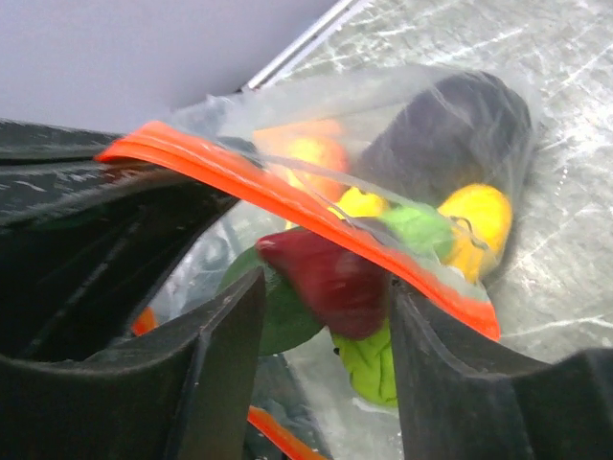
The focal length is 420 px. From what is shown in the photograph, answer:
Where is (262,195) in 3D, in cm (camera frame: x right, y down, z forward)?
(-1.1, -0.9, 11.1)

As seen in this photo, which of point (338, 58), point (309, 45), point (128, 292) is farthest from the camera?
point (309, 45)

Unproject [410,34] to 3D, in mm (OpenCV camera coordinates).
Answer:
(95, -178, 369)

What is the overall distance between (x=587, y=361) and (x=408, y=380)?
0.076m

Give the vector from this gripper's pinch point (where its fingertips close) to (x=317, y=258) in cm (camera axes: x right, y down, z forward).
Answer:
(-0.2, -0.6, 2.5)

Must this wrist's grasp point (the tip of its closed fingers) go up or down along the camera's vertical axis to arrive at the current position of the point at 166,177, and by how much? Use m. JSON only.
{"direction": "up", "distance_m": 0.032}

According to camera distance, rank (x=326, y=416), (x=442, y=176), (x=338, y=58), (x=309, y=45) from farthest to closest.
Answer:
(x=309, y=45) → (x=338, y=58) → (x=326, y=416) → (x=442, y=176)

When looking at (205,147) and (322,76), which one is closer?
(205,147)

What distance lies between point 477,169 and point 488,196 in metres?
0.021

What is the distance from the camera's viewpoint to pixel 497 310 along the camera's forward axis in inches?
11.34

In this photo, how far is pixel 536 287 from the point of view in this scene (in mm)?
278

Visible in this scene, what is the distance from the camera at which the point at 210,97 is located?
0.503 meters

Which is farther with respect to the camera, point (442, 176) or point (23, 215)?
point (442, 176)

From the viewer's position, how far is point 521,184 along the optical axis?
11.45 inches

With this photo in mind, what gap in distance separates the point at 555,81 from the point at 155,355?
0.337 metres

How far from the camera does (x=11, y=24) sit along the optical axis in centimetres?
36.0

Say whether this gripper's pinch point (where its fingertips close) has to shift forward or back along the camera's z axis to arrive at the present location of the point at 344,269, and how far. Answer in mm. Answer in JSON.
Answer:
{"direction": "forward", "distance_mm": 20}

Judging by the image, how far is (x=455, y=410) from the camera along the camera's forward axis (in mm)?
61

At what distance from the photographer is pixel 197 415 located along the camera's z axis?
0.274ft

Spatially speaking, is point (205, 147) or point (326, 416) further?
point (326, 416)

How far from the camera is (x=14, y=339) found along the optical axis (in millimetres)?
107

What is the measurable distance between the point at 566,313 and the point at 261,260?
21.2 centimetres

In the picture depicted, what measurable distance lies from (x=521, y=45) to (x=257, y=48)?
0.921 feet

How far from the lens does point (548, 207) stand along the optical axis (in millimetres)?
284

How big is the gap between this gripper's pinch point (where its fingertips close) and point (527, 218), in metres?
0.210

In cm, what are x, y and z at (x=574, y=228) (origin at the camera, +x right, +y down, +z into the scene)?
(18.7, -0.1, 27.3)

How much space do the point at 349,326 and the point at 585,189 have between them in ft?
0.696
